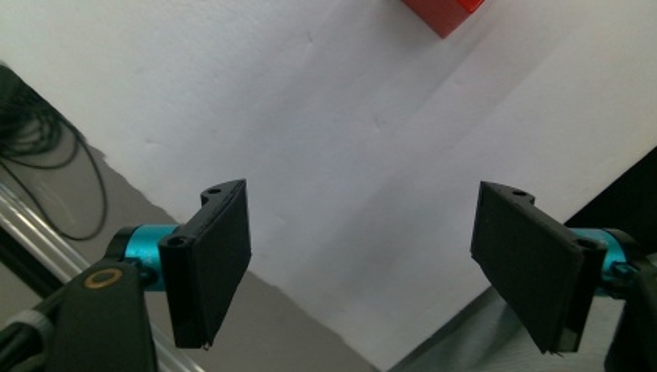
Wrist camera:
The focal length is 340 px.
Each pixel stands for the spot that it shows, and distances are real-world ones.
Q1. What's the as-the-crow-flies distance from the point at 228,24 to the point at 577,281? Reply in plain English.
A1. From the point at 228,24 to the point at 577,281 it is 14.9 cm.

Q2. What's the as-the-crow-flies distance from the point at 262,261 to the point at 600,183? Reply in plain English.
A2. From the point at 262,261 to the point at 600,183 it is 14.8 cm.

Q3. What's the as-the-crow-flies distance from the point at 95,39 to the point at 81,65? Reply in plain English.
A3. From the point at 95,39 to the point at 81,65 it is 1.4 cm.

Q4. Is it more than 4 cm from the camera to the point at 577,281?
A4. yes

